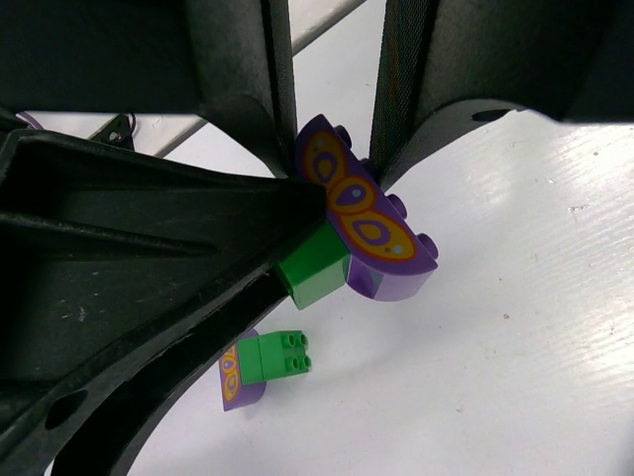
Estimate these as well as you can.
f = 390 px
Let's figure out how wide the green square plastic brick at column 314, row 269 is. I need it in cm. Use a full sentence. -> In reality, the green square plastic brick at column 314, row 269 is 2.0 centimeters wide.
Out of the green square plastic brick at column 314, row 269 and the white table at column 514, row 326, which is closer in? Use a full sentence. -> For the green square plastic brick at column 314, row 269 versus the white table at column 514, row 326, closer to the camera is the green square plastic brick.
